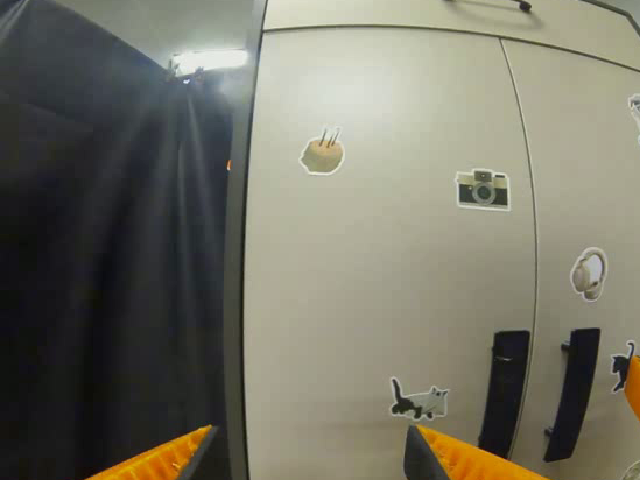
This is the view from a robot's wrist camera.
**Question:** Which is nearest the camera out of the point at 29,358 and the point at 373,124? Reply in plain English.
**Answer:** Should be the point at 373,124.

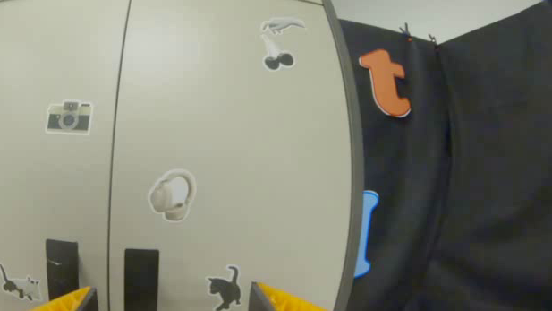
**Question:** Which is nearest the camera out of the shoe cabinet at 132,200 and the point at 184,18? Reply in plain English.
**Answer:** Should be the shoe cabinet at 132,200.

